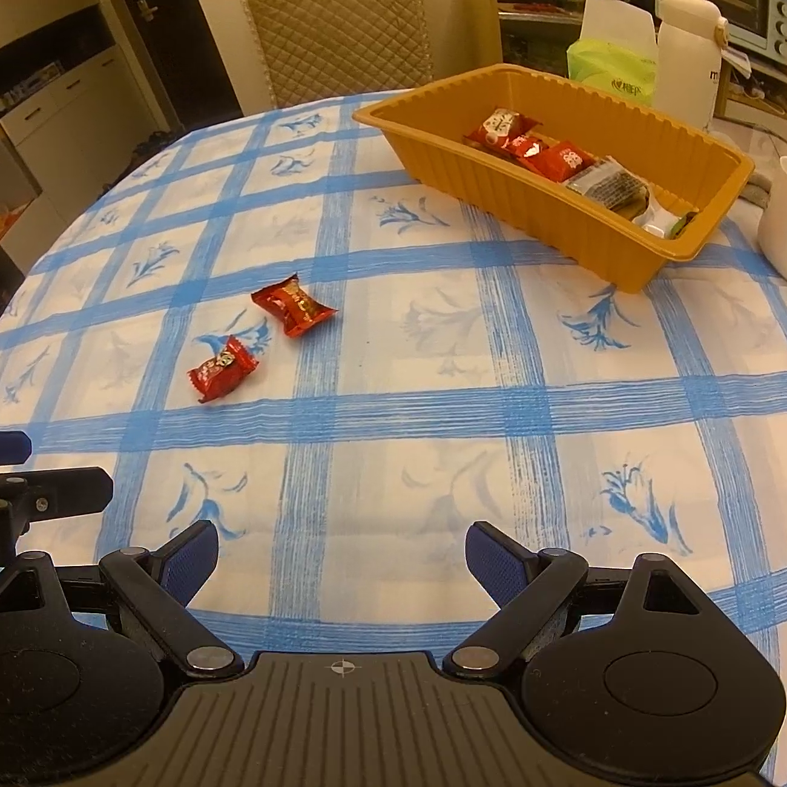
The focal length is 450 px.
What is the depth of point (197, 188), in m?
0.424
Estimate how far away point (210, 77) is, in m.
2.309
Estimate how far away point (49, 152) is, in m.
1.651
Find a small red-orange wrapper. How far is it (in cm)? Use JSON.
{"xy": [284, 299], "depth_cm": 26.5}
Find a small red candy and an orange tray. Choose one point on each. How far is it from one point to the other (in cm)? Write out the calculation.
Small red candy: pixel (220, 375), depth ≈ 25.0 cm
Orange tray: pixel (691, 171), depth ≈ 24.8 cm
Gap in the image plane ≈ 40.1 cm
Depth gap = 25.0 − 24.8 = 0.2 cm
Straight-line distance = √(gap in the image plane² + depth gap²) = √(40.1² + 0.2²) = 40.1 cm
